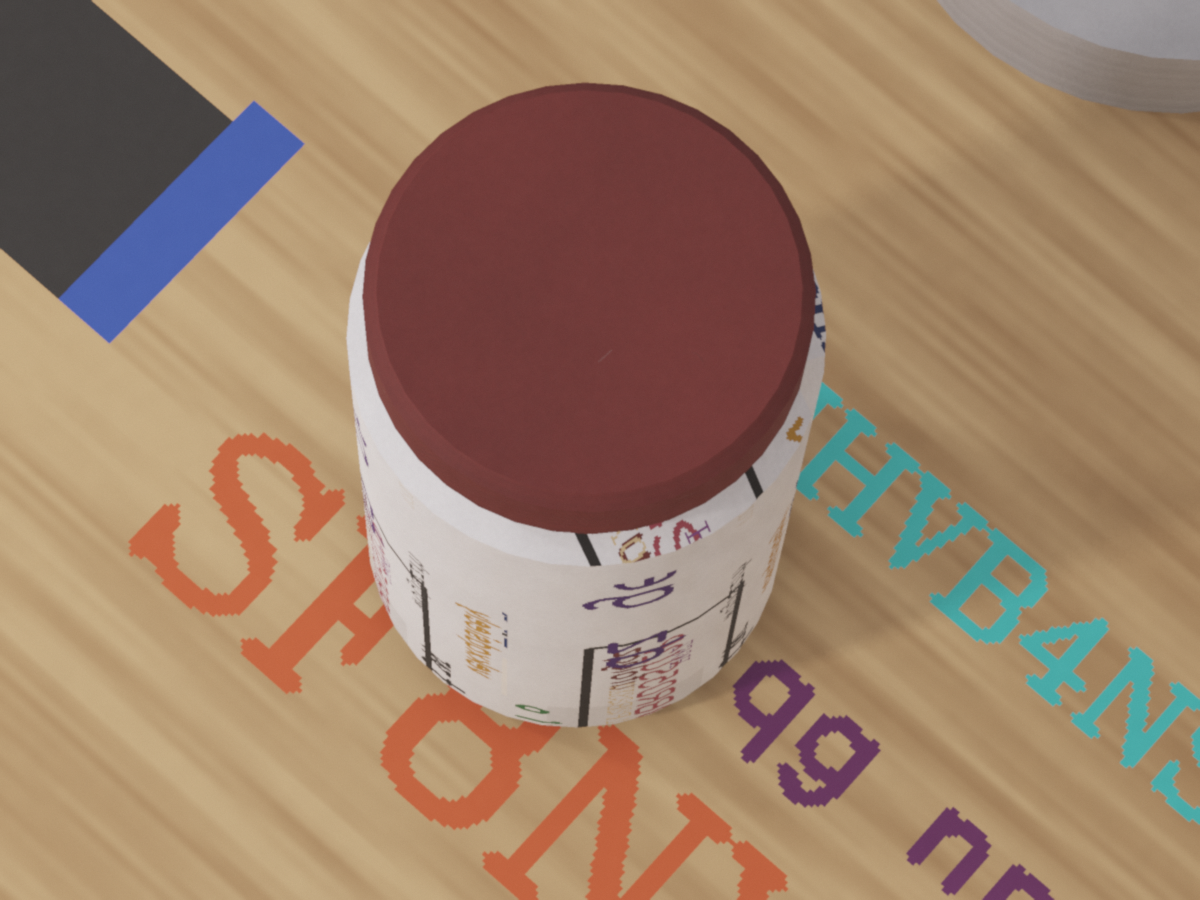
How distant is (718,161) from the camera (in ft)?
1.939

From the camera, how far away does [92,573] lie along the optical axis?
2.298ft

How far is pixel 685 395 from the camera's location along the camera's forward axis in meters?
0.581

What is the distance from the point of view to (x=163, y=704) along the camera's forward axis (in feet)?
2.278

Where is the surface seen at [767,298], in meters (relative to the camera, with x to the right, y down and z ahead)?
(0.023, -0.021, 0.585)

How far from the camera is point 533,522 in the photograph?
1.924 feet

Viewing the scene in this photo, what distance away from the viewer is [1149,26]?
707 mm

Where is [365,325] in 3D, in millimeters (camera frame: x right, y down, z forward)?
(-32, -17, 585)

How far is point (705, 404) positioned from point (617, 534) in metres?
0.025

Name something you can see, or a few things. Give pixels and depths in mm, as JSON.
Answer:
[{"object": "jar", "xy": [582, 399], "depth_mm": 581}]

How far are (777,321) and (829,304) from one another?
13.4 centimetres

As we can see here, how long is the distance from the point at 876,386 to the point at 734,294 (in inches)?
5.16

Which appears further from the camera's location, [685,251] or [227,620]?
[227,620]

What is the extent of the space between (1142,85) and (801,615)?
0.107 metres

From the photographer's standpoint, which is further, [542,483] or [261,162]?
[261,162]

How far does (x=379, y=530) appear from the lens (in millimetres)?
647

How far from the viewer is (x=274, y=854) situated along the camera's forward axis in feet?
2.256

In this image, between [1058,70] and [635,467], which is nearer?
[635,467]
